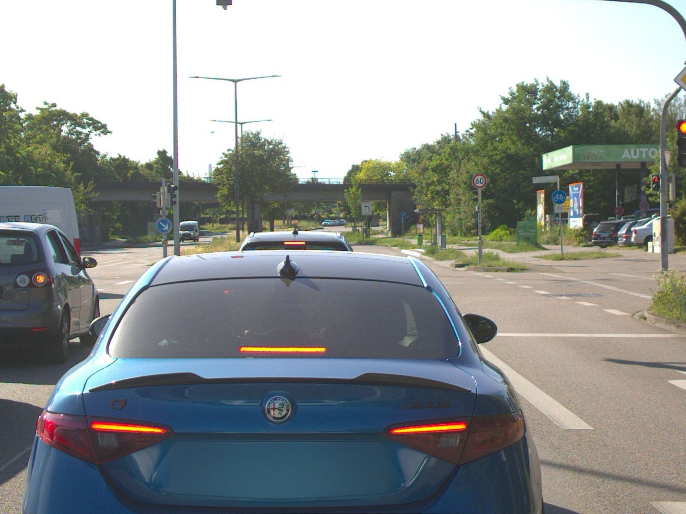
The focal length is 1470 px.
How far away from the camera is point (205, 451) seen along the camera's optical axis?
15.0 feet

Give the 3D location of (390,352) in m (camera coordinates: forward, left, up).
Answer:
(5.02, -0.16, -0.33)

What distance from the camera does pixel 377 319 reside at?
5.06 metres

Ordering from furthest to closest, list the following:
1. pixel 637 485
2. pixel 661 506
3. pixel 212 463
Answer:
pixel 637 485, pixel 661 506, pixel 212 463

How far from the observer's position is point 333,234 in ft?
53.7

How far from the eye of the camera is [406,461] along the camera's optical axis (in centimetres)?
464

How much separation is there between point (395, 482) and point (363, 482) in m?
0.11

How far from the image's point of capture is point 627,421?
11847mm

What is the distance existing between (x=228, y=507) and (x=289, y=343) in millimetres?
561

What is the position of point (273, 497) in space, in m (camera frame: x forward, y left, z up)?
(4.61, 0.22, -0.75)

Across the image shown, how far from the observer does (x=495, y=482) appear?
464cm

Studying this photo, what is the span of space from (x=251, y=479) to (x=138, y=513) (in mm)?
374

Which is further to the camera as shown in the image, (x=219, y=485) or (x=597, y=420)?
(x=597, y=420)

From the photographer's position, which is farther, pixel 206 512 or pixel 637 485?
pixel 637 485

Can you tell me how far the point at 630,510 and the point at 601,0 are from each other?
17.7 m

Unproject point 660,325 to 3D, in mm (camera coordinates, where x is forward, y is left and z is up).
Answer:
(23291, -5036, -1074)

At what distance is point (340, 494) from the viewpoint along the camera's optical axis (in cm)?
459

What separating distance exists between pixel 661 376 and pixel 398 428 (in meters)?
11.6

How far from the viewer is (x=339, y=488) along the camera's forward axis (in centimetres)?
460

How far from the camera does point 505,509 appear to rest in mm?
4639

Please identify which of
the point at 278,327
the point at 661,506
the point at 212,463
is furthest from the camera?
the point at 661,506

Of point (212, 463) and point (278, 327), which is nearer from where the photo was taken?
point (212, 463)

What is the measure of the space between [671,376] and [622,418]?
12.5ft
